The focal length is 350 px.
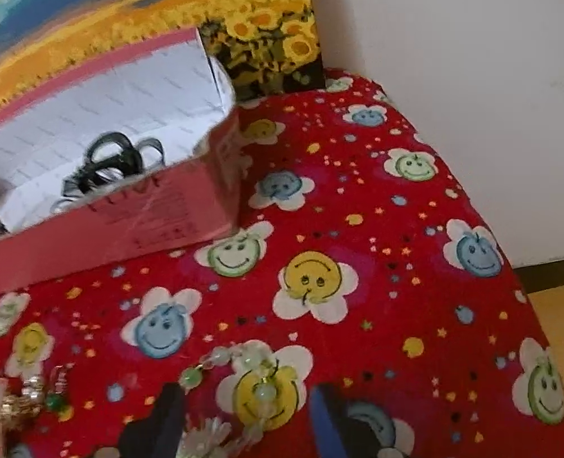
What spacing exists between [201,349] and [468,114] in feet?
1.442

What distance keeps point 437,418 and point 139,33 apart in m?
0.348

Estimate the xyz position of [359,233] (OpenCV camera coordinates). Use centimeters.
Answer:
(3.9, 0.1, 17.3)

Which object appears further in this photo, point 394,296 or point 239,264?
point 239,264

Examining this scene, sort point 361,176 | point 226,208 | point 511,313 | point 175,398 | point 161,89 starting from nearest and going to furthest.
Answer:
point 175,398 → point 511,313 → point 226,208 → point 361,176 → point 161,89

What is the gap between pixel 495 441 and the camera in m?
0.094

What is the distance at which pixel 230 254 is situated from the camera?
171mm

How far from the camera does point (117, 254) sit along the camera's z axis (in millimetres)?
176

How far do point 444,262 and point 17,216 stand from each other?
329 millimetres

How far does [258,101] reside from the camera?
0.308m

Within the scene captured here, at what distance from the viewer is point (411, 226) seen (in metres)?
0.172

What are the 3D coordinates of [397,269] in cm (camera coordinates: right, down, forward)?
(5.4, 1.7, 15.5)

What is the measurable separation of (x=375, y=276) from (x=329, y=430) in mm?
84

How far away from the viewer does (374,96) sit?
294 millimetres

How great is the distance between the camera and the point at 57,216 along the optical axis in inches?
5.75

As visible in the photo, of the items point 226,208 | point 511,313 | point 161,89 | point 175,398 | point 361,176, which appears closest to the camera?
point 175,398

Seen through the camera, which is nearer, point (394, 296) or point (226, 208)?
point (394, 296)

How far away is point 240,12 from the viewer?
0.265 metres

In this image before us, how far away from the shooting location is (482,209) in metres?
0.517

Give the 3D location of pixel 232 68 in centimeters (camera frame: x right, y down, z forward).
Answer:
(-4.1, -15.3, 29.8)

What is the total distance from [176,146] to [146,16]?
0.136m

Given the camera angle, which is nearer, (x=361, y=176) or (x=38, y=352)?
(x=38, y=352)

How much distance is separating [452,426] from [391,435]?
0.025 metres
